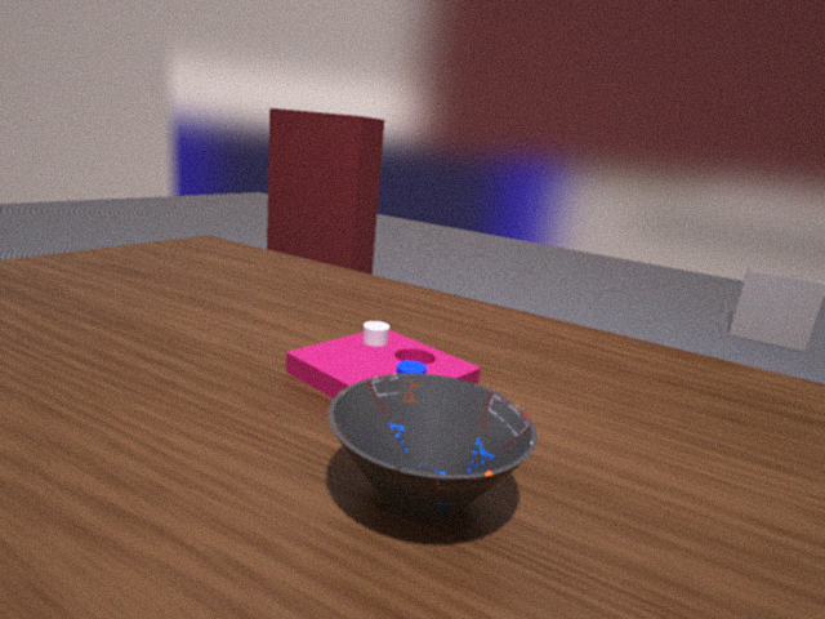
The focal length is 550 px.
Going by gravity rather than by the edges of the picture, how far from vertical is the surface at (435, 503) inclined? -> 34 degrees
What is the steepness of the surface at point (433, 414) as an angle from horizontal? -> 56 degrees
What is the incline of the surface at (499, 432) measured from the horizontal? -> 57 degrees
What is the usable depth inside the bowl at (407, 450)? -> 0.043 m
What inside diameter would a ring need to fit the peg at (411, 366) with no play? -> 0.021 m
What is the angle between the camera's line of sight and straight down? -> 73 degrees
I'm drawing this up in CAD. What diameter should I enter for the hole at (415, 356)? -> 0.033 m
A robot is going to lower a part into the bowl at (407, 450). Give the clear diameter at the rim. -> 0.100 m
